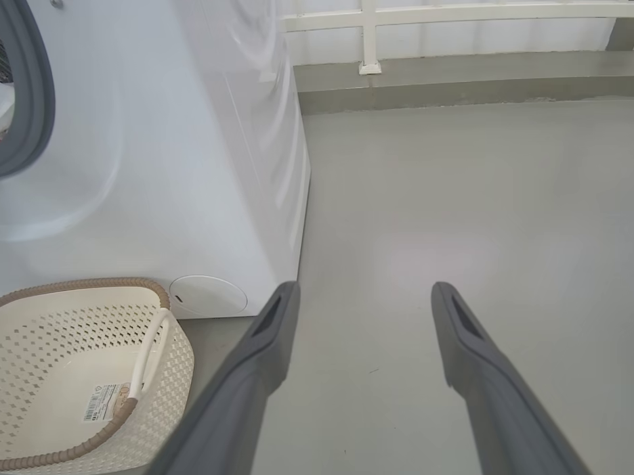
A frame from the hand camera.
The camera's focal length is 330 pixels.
- deeper object, the washing machine at (192,164) vs pixel (329,464): Pixel (329,464)
- pixel (85,173) depth from viewpoint: 344 mm
- depth margin pixel (391,40) over pixel (88,256): 531 mm
